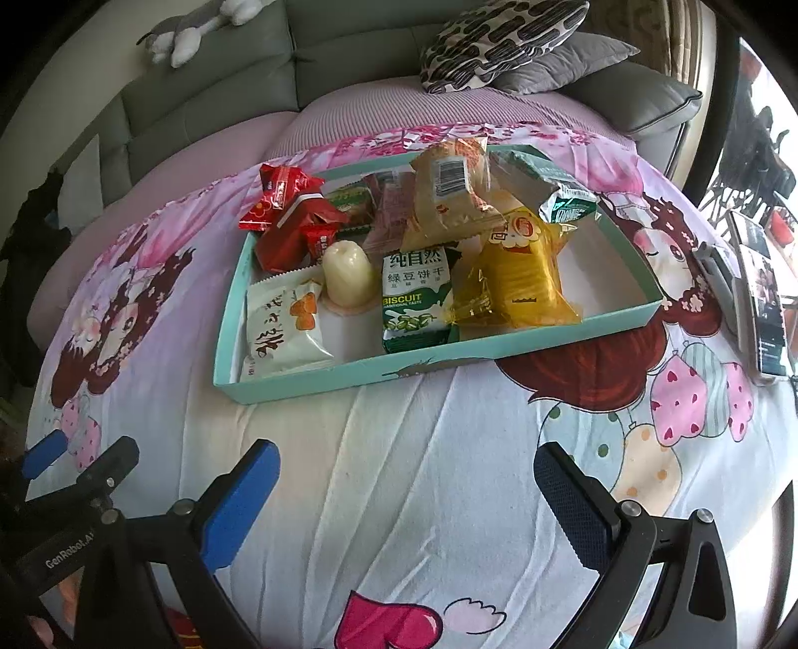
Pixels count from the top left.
### Mirror the photo across its vertical centre line. From the white packet at (281, 327), which way is the green biscuit pack now, left or right?
Left

### Is it accurate to tell a viewer of this photo that the white packet at (281, 327) sits on the left side of the green biscuit pack?
Yes

### Counting sideways only, which of the cream jelly cup or the yellow packet at (516, 276) sits farther from the right side of the frame?
The cream jelly cup

